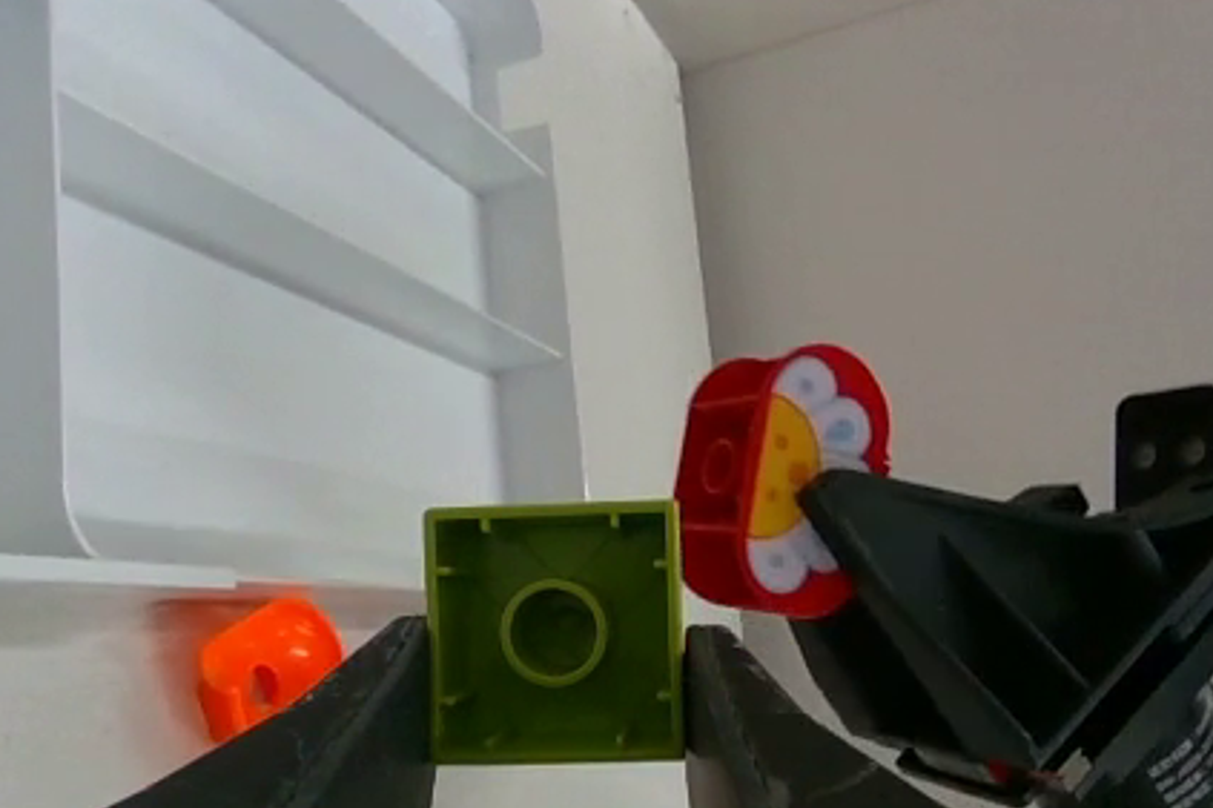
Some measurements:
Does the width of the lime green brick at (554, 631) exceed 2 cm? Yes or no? yes
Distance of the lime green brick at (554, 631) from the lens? Roughly 146 mm from the viewpoint.
